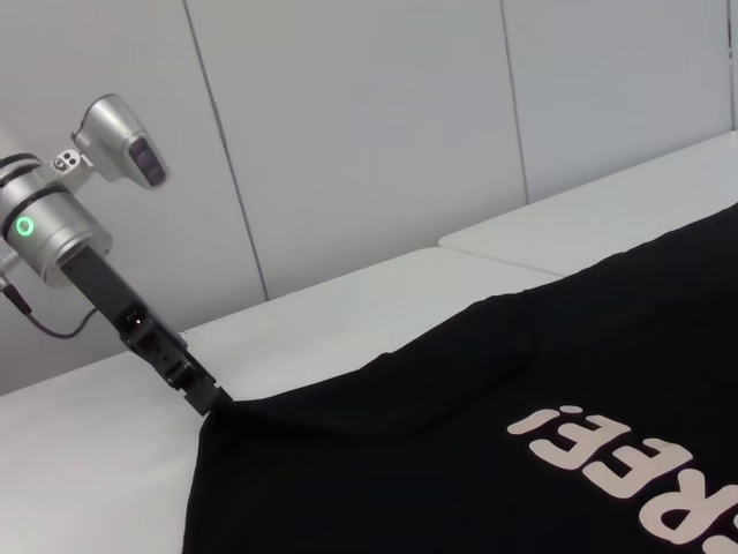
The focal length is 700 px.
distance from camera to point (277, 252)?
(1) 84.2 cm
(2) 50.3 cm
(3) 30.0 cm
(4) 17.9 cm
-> 1
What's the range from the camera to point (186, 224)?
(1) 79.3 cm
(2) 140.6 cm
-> 1
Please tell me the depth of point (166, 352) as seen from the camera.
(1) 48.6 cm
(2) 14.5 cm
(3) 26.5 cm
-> 1
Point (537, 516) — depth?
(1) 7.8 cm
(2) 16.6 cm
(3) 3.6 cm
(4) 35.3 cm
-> 4
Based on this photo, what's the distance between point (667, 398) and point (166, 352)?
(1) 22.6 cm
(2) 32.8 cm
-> 2
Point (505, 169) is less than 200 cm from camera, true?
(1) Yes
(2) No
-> 1
